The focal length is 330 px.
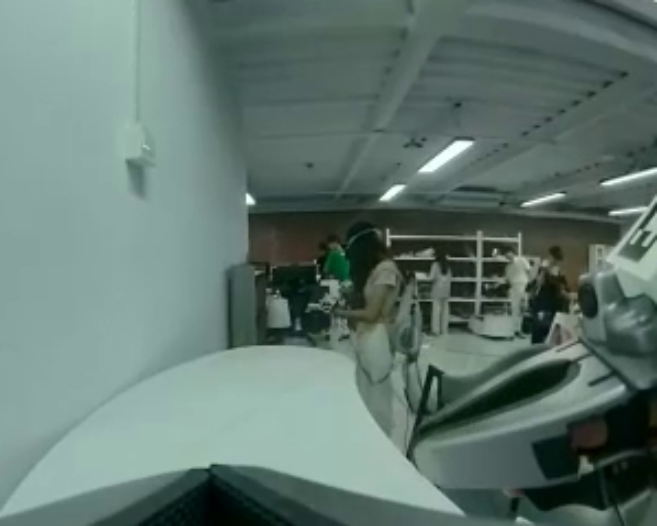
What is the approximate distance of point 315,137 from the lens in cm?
387.0

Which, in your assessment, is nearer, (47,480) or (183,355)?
(47,480)

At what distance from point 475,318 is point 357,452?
5.234 metres

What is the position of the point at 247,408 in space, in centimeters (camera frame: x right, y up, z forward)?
(-14.9, -29.0, 61.1)

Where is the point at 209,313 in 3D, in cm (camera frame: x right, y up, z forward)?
(-50.0, -21.6, 135.4)

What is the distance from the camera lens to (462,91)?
305.0 cm

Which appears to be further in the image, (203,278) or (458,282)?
(458,282)

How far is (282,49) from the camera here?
89.25 inches

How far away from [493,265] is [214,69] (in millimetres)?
5052

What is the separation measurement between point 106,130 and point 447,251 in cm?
534.7

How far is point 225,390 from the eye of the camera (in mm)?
693

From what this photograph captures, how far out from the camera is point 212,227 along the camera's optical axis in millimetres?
1442

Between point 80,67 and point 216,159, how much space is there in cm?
109.2

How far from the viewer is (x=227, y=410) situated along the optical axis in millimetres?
591

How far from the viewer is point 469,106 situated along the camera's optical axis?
3.363 metres

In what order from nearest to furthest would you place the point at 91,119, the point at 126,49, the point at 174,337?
the point at 91,119, the point at 126,49, the point at 174,337

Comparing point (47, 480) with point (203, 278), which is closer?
point (47, 480)

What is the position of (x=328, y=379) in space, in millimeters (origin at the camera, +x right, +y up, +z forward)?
(10, -293, 833)

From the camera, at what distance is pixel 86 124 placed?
505 mm

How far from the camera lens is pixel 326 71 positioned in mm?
2633

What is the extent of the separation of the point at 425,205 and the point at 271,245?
2460mm

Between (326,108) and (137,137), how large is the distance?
289.1 cm

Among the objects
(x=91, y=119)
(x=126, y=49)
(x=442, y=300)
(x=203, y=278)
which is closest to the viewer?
(x=91, y=119)
